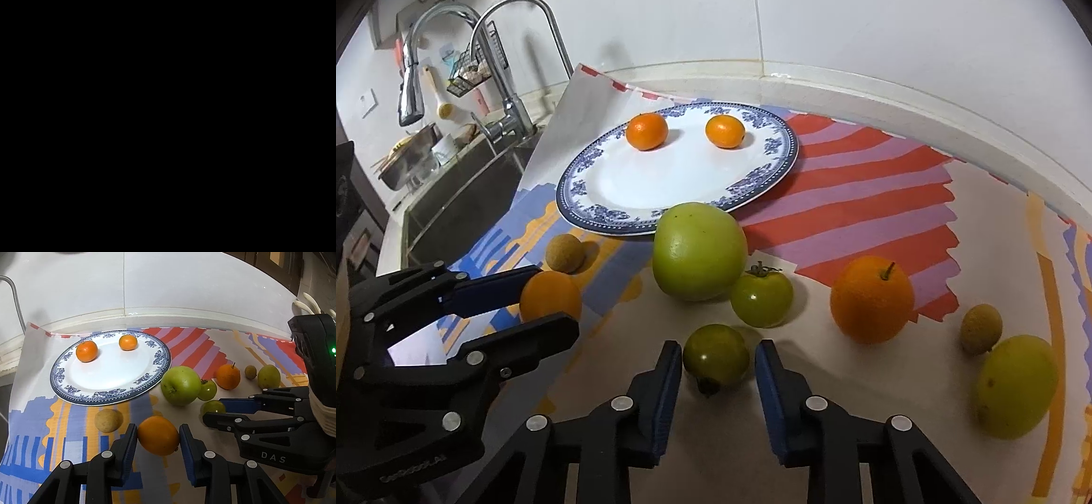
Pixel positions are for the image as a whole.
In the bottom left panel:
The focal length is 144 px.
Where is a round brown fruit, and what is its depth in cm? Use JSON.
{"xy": [107, 420], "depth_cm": 14.4}
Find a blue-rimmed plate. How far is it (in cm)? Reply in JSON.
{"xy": [111, 396], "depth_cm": 17.5}
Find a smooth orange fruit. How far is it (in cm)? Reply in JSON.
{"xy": [158, 435], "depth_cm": 10.5}
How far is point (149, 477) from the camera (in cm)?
12.3
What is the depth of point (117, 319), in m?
0.30
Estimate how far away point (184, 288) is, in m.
0.28
